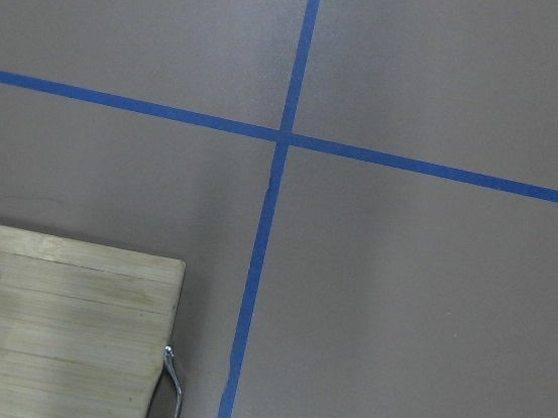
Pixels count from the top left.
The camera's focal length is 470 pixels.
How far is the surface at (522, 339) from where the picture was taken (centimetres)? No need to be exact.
~38 centimetres

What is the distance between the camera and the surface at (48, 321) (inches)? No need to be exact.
~13 inches

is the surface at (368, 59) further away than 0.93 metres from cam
no

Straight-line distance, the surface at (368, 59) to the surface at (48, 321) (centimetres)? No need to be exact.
~33 centimetres

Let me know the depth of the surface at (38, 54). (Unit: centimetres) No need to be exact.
~39 centimetres

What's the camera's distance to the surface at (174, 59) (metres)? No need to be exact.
~0.39 metres

